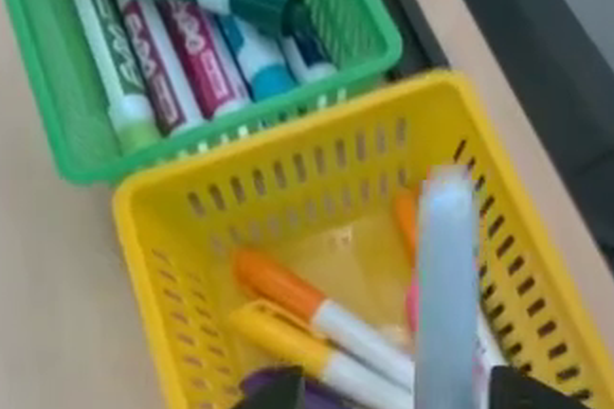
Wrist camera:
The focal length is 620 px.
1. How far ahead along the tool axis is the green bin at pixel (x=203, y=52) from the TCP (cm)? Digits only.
15.8
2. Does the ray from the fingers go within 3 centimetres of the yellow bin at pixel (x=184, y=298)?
No
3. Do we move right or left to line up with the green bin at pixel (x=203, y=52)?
left
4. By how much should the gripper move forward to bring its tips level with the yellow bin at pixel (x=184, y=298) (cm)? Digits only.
8.2
